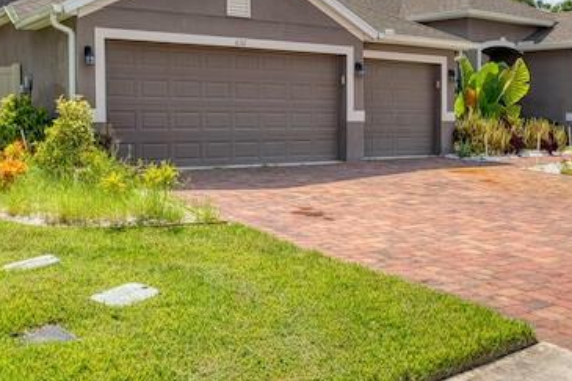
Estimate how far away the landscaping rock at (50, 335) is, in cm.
427.3
